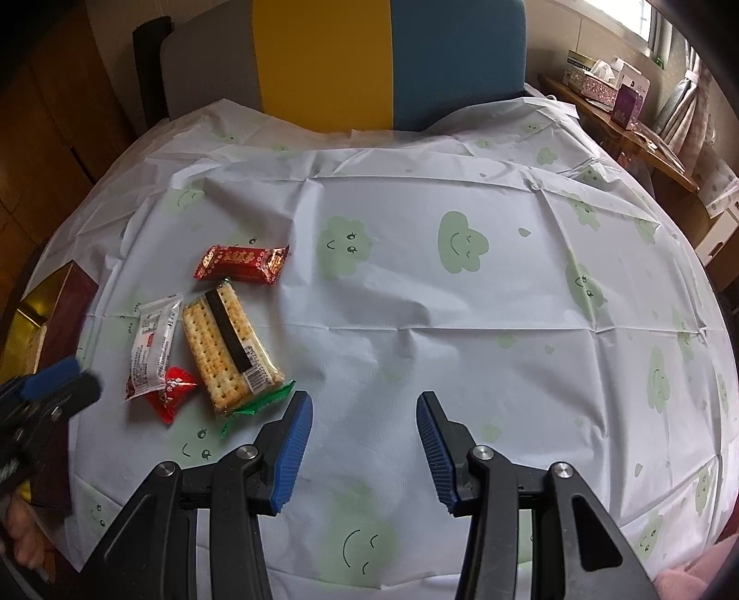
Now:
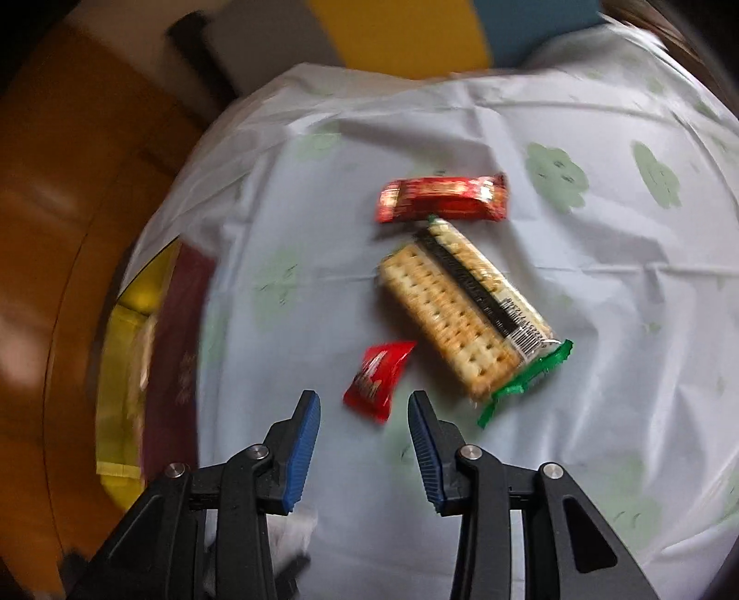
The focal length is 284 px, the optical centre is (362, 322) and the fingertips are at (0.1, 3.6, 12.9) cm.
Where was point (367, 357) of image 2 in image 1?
[164, 377]
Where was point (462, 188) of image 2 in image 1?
[251, 258]
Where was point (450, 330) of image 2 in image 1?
[209, 364]
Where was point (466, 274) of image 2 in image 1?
[229, 325]
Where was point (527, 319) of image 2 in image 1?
[259, 362]
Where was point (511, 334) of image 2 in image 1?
[246, 372]
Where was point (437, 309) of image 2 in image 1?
[205, 349]
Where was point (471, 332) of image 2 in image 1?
[221, 367]
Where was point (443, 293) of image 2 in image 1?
[211, 338]
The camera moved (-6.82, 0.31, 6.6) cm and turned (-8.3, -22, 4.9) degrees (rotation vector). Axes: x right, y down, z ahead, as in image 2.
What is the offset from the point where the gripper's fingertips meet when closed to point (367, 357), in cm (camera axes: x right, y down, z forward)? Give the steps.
Same point in image 1: (164, 377)
Lens distortion: too large to triangulate
Depth ≈ 14.0 cm
Right of the camera = (x - centre x) · depth / focal length = (367 - 362) · 14.0 / 284 = 0.2 cm
Down from the camera = (y - centre y) · depth / focal length = (357 - 322) · 14.0 / 284 = 1.7 cm
From the fingertips = (right, down, depth) - fingertips = (0.2, 1.7, 14.0) - (0.1, 3.6, 12.9) = (0.1, -1.9, 1.1) cm
Would the fingertips close on that exact spot? no
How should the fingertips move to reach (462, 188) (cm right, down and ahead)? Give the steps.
Same point in image 1: (251, 258)
Lens distortion: too large to triangulate
Depth ≈ 14.5 cm
Right of the camera ≈ 5.8 cm
Down from the camera ≈ -7.8 cm
From the fingertips = (right, down, depth) - fingertips = (5.8, -7.8, 14.5) - (0.1, 3.6, 12.9) = (5.7, -11.4, 1.6) cm
Would the fingertips close on that exact spot? no
